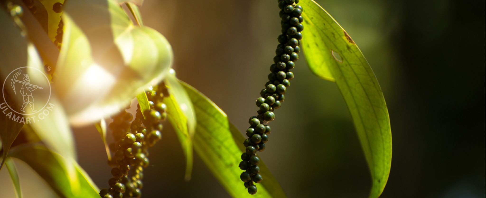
The camera sees the yellow-green leaf @ (180, 130) at a depth of 0.227 metres.
